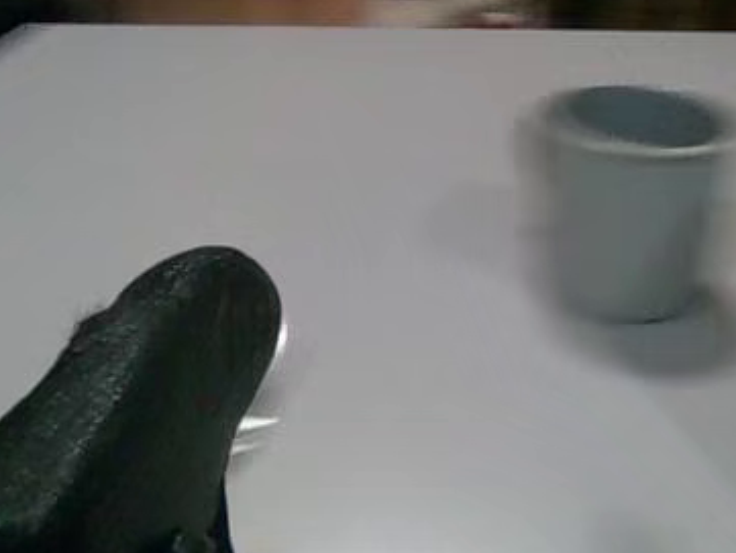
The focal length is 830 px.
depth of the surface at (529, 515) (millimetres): 257
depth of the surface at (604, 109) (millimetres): 342
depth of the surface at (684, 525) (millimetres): 247
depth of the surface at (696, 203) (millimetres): 298
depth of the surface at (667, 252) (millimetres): 304
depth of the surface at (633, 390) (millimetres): 302
